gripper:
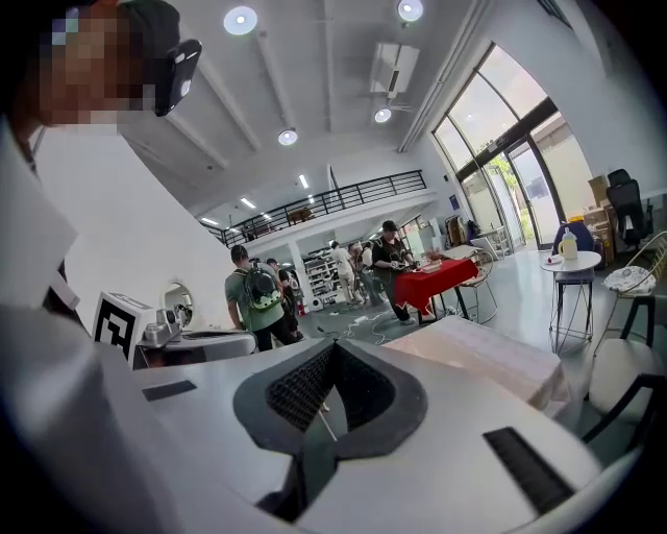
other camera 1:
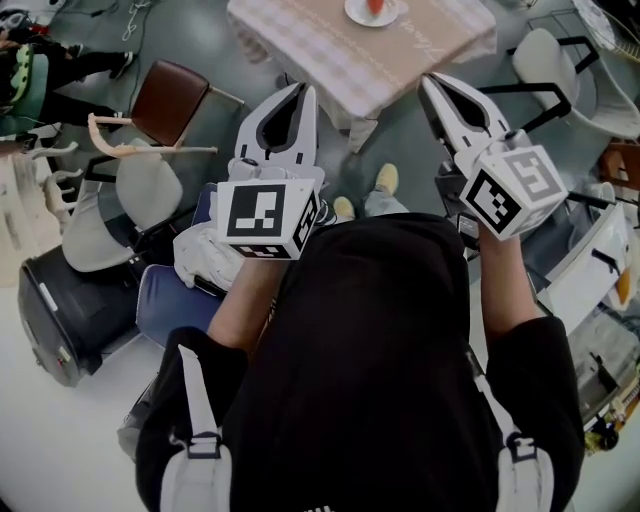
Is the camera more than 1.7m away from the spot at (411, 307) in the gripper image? yes
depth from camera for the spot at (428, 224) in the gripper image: around 5.25m
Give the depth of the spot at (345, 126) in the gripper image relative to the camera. around 4.59m
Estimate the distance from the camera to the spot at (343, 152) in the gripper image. around 5.12m
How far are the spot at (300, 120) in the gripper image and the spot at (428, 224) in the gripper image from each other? around 5.66m
